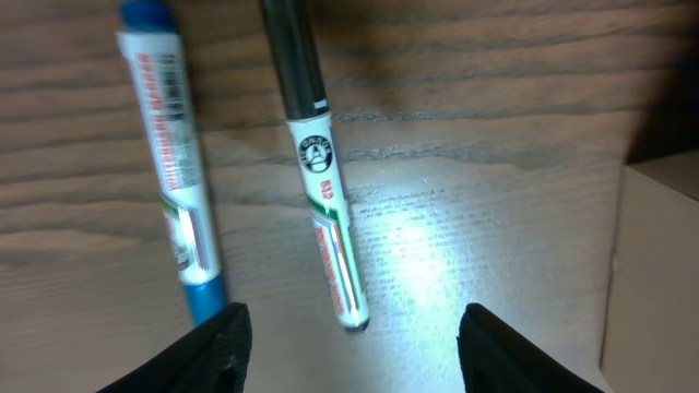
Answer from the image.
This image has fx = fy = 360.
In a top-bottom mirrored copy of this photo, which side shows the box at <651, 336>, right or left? right
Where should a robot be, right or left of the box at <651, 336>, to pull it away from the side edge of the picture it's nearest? left
